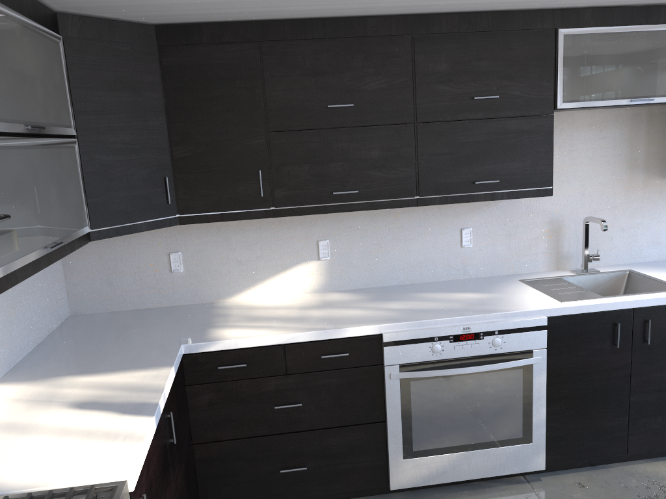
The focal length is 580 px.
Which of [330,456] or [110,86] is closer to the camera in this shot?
[110,86]

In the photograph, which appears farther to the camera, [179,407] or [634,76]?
[634,76]

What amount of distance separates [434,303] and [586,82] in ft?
4.38

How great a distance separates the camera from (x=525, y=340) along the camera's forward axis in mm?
2708

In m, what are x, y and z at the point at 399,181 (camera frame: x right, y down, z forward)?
(0.33, -0.38, 2.85)

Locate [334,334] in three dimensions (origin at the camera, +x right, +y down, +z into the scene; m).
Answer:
(0.01, 0.35, 2.61)

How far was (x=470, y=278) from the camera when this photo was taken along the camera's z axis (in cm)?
335

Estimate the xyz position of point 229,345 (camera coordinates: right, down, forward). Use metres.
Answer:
(-0.46, 0.39, 2.56)

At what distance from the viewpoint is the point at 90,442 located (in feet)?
5.63

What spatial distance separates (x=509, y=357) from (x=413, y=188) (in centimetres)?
93

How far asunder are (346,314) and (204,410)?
31.4 inches

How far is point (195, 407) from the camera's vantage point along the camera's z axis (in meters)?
2.60

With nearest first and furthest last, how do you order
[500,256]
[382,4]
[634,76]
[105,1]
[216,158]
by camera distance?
[105,1]
[382,4]
[216,158]
[634,76]
[500,256]

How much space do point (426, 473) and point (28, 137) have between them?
222cm

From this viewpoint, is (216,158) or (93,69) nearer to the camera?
(93,69)

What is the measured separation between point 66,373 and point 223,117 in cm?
131

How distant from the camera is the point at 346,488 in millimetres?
2770

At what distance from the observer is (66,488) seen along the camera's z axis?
4.88 feet

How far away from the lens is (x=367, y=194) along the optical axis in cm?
285

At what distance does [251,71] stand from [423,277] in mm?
1477

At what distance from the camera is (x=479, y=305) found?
2829mm

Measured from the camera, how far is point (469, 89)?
111 inches

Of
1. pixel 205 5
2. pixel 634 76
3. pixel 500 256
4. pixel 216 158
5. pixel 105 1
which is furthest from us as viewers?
pixel 500 256
